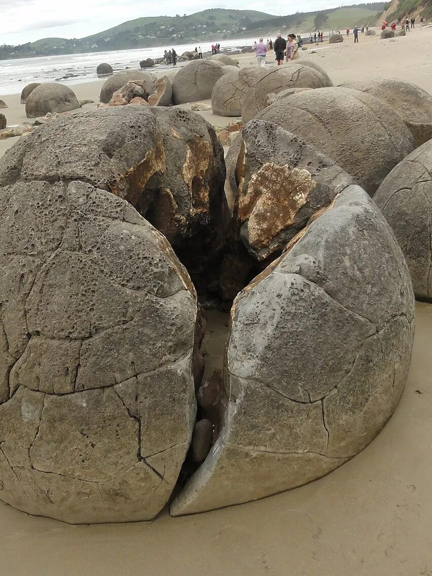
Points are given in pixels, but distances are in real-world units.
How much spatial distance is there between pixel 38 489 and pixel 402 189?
2.82 meters

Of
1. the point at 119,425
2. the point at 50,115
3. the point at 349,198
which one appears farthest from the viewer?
the point at 50,115

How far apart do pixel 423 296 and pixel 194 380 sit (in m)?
1.98

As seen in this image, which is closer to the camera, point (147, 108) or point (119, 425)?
point (119, 425)

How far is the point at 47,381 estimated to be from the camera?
207 centimetres

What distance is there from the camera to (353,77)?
14.7m

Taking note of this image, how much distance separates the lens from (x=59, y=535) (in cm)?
229

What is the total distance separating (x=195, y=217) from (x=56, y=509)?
1567 millimetres

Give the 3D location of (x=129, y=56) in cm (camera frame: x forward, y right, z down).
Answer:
(6169, -993, -2669)

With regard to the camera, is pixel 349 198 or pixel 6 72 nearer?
pixel 349 198

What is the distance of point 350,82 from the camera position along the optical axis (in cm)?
567

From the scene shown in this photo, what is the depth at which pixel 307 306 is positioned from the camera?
217cm

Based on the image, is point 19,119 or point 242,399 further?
point 19,119

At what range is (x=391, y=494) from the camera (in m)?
2.37

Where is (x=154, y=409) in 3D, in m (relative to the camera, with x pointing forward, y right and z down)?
(2.09, -0.23, 0.45)

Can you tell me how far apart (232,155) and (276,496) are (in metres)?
2.69

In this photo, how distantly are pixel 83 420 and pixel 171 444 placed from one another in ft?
1.15

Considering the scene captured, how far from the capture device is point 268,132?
2966 mm

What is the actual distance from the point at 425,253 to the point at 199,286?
146 cm

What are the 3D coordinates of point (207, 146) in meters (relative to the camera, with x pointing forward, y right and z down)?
(3.08, -0.05, -0.80)

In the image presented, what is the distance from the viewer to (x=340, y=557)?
2153mm

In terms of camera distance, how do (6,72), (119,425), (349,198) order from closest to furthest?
(119,425) → (349,198) → (6,72)

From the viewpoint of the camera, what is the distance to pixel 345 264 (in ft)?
7.41
